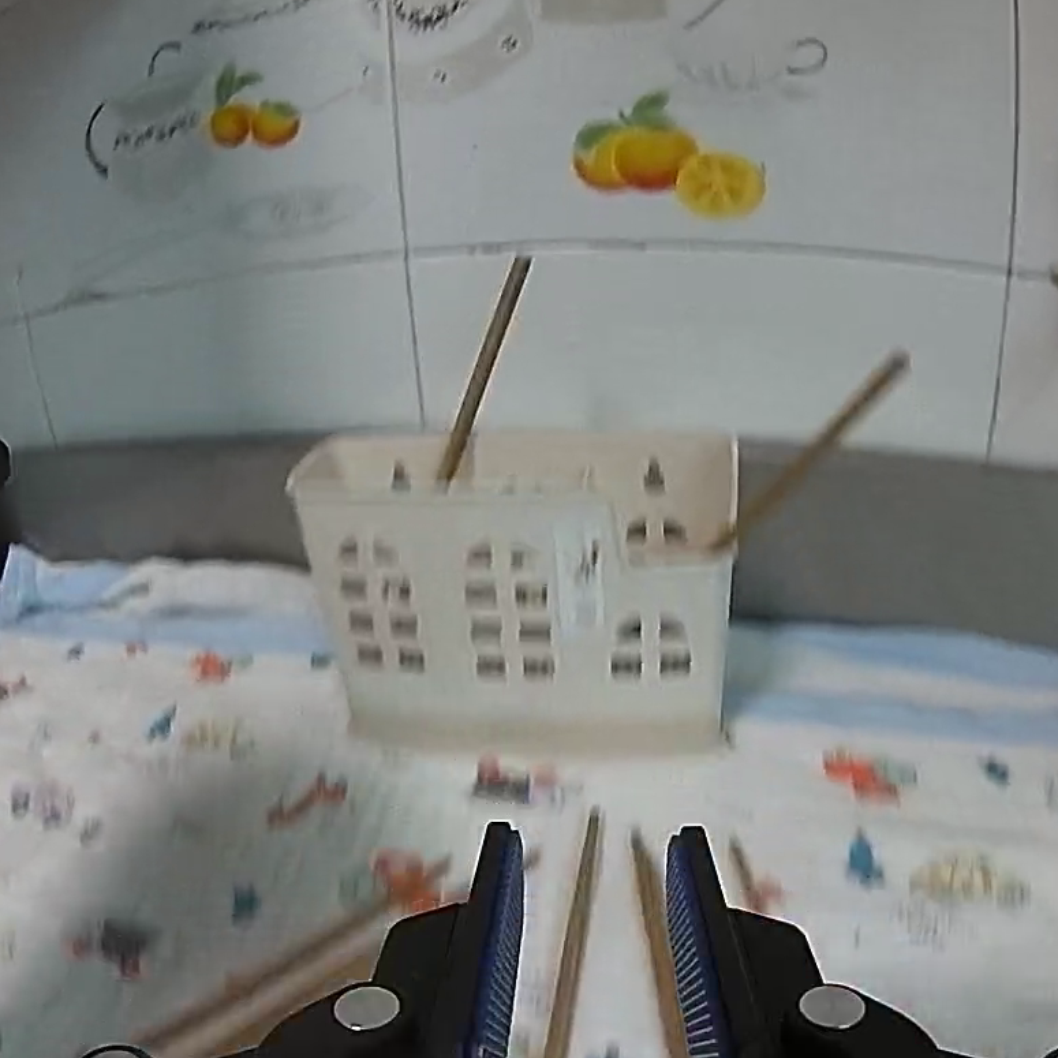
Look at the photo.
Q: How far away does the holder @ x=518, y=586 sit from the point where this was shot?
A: Roughly 35.6 cm.
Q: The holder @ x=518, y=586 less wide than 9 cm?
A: no
